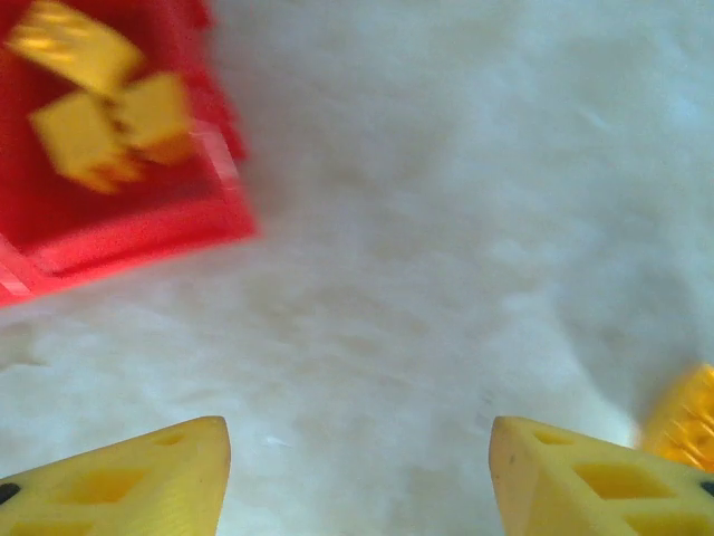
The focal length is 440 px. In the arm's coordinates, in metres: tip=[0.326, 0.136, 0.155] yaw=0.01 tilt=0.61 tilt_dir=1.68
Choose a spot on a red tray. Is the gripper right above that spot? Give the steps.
Red tray: at (68, 235)
Going straight down, the gripper lands at: (376, 381)
Error right in the picture ≈ -0.146 m
Error up in the picture ≈ 0.071 m
Picture right, in the arm's axes = (cos(yaw), sin(yaw)) = (cos(0.01), sin(0.01)) = (1.000, 0.010)
Picture up, in the arm's axes = (-sin(yaw), cos(yaw)) = (-0.010, 1.000)
Move = error right * picture right + error up * picture up = -0.146 * (1.000, 0.010) + 0.071 * (-0.010, 1.000) = (-0.147, 0.070) m
Goal = tip + move = (0.326, 0.136) + (-0.147, 0.070) = (0.179, 0.206) m
Length of the move = sqrt((-0.147)^2 + 0.070^2) = 0.163 m
Lined up (within 0.02 m)? 0.163 >= 0.02, so no
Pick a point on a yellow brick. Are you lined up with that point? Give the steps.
Yellow brick: at (152, 106)
Going straight down, the gripper lands at: (376, 381)
Error right in the picture ≈ -0.115 m
Error up in the picture ≈ 0.142 m
Picture right, in the arm's axes = (cos(yaw), sin(yaw)) = (cos(0.01), sin(0.01)) = (1.000, 0.010)
Picture up, in the arm's axes = (-sin(yaw), cos(yaw)) = (-0.010, 1.000)
Move = error right * picture right + error up * picture up = -0.115 * (1.000, 0.010) + 0.142 * (-0.010, 1.000) = (-0.116, 0.141) m
Goal = tip + move = (0.326, 0.136) + (-0.116, 0.141) = (0.210, 0.277) m
Length of the move = sqrt((-0.116)^2 + 0.141^2) = 0.183 m
Lined up (within 0.02 m)? 0.183 >= 0.02, so no
